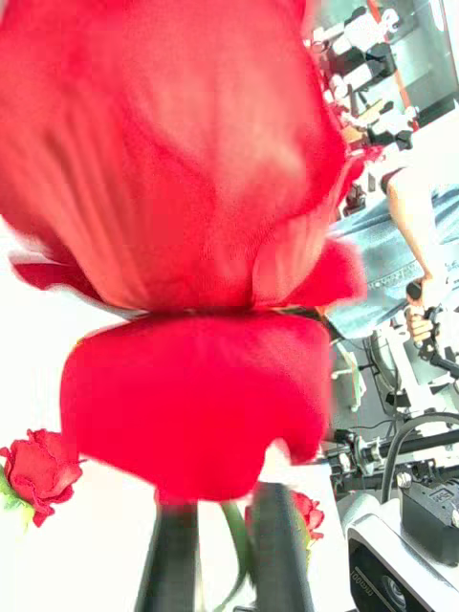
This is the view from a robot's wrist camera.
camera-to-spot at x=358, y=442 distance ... 1065 mm.
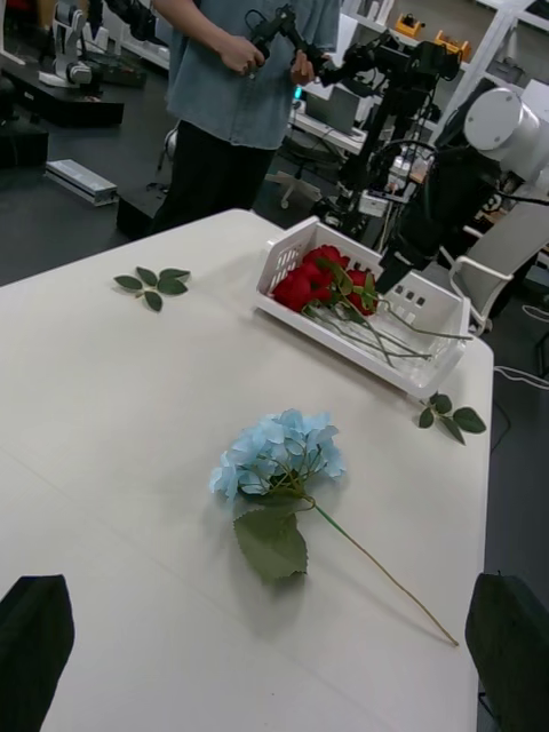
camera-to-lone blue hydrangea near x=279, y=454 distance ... 469 mm.
